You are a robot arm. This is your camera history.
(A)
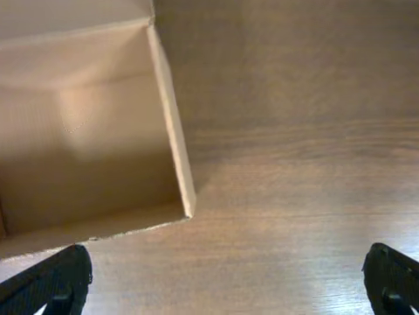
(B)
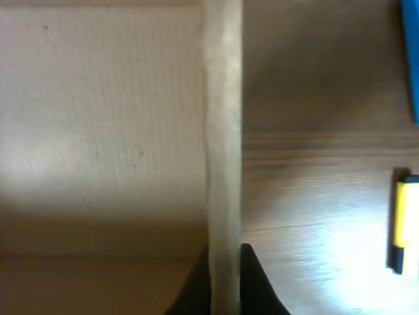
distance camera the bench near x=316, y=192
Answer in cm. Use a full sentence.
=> Seen from the camera, the bench near x=316, y=192 lies at a depth of 30.6 cm.
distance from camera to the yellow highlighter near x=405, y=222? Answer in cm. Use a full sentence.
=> The image puts the yellow highlighter near x=405, y=222 at a depth of 30.2 cm.
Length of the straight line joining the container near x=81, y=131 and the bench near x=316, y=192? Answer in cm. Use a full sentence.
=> Taking depth into account, the container near x=81, y=131 and the bench near x=316, y=192 are 24.1 cm apart.
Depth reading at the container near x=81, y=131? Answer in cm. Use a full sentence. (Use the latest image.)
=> The estimated depth of the container near x=81, y=131 from the camera is 17.5 cm.
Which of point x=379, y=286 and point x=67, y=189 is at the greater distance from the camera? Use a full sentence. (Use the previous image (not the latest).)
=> Seen from the camera, of point x=379, y=286 and point x=67, y=189 the further one is point x=67, y=189.
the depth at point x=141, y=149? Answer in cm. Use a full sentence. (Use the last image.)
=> Along the camera's viewing axis, point x=141, y=149 is 17.3 cm out.
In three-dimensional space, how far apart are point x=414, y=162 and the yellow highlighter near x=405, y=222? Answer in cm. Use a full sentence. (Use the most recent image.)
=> The actual distance between point x=414, y=162 and the yellow highlighter near x=405, y=222 is close to 7.0 cm.
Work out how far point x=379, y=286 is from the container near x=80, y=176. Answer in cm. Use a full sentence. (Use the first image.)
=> Between point x=379, y=286 and the container near x=80, y=176, the distance is 27.7 cm.
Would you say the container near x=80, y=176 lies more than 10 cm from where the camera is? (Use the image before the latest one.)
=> Yep
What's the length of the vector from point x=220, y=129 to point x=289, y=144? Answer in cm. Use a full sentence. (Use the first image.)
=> Measured point to point, point x=220, y=129 and point x=289, y=144 are 7.3 cm apart.
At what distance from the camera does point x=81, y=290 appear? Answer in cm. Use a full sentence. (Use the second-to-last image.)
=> Along the camera's viewing axis, point x=81, y=290 is 9.4 cm out.
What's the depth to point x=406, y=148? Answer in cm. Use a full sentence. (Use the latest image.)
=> Along the camera's viewing axis, point x=406, y=148 is 30.7 cm out.
